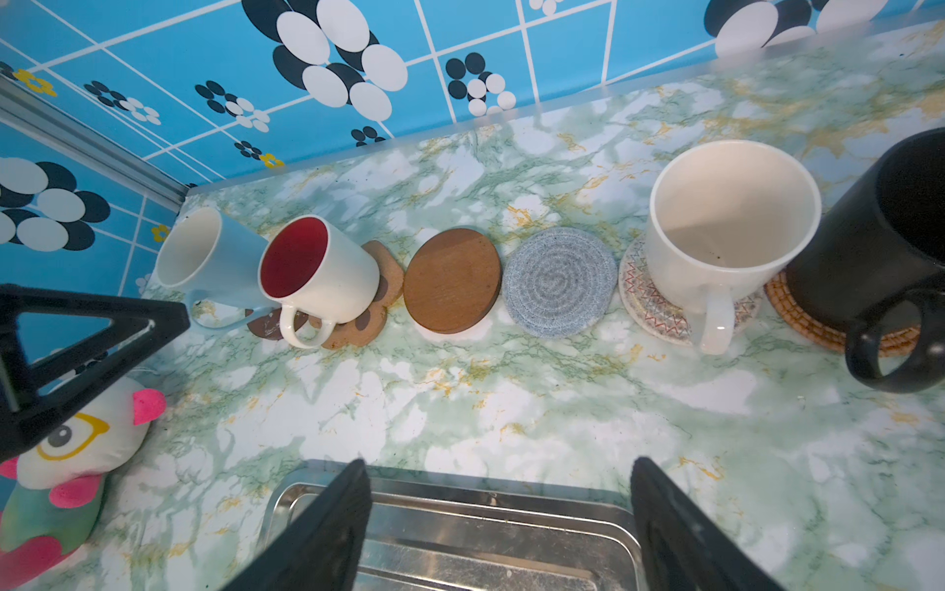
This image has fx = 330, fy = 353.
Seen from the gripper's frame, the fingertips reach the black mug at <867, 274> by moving eight inches to the right, zero inches up and four inches forward.
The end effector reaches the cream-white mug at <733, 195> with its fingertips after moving six inches to the right, two inches up and seven inches forward.
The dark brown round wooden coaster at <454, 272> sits ten inches from the gripper's fingertips.
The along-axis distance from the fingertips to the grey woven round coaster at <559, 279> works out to nine inches.
